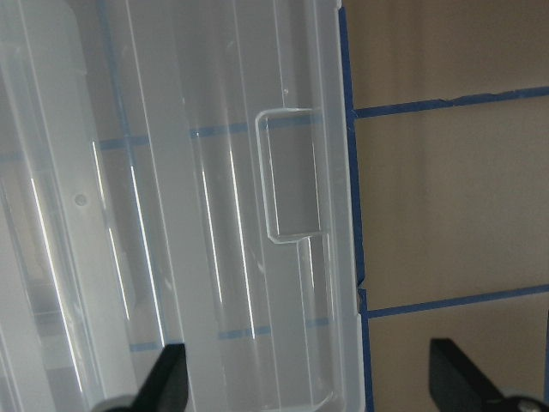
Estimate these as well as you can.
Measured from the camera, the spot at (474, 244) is 0.476 m away.
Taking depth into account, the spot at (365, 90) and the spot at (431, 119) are 0.081 m apart.
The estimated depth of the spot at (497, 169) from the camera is 0.459 m.
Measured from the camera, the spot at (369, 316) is 0.486 m away.
